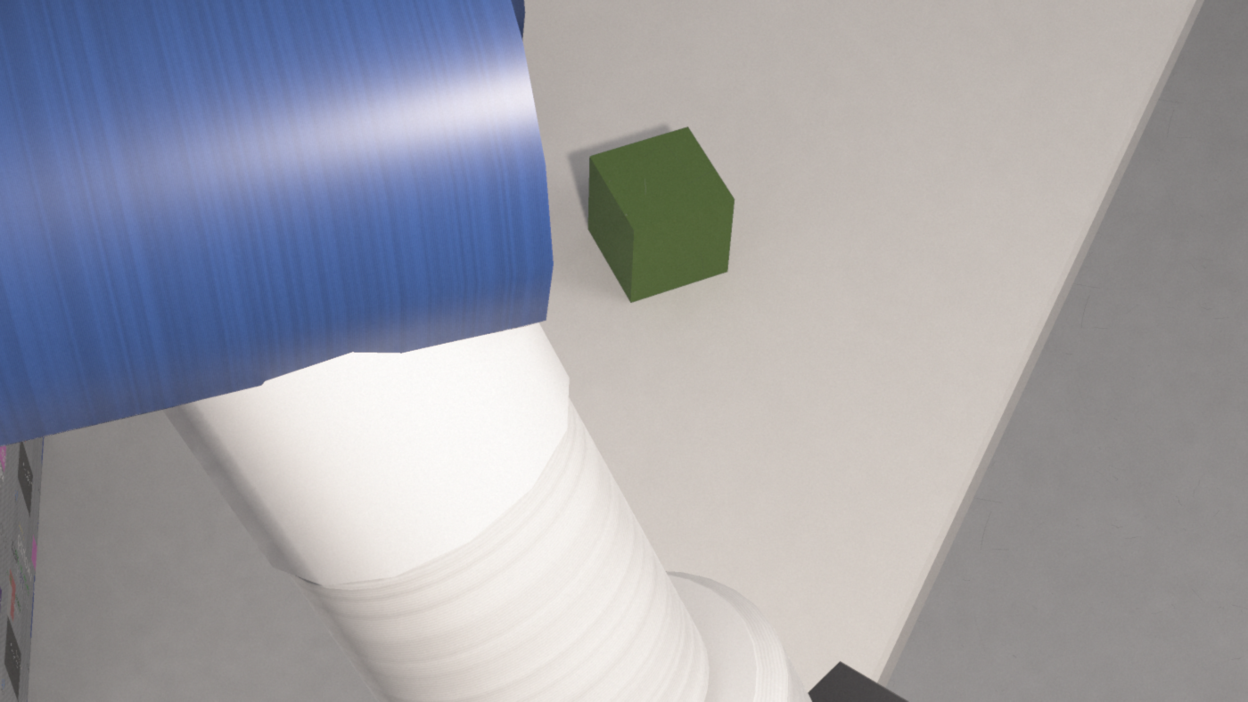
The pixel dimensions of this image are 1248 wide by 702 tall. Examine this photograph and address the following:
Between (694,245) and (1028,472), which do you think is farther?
(1028,472)

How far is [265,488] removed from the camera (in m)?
0.361

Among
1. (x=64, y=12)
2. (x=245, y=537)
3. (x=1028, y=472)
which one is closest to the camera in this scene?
(x=64, y=12)

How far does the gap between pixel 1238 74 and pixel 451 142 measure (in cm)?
167.4

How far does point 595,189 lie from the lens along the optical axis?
0.749 metres

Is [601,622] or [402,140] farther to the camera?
[601,622]

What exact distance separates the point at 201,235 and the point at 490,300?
1.88 inches

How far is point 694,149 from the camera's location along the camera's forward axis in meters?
0.747

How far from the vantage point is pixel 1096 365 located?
1690 mm

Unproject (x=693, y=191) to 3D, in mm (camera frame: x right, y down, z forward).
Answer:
(23, -52, 735)

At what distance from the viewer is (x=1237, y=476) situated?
1629 millimetres

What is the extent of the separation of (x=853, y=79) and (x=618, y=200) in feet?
0.440

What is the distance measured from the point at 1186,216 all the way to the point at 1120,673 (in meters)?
0.436

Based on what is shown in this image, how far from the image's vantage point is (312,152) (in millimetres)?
319

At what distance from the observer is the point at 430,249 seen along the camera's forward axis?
0.330 metres

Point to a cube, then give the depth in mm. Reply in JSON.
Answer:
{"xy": [660, 214], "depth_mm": 728}

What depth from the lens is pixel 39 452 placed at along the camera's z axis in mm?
698

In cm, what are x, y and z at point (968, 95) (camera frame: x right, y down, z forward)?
(12.5, -9.3, 81.8)
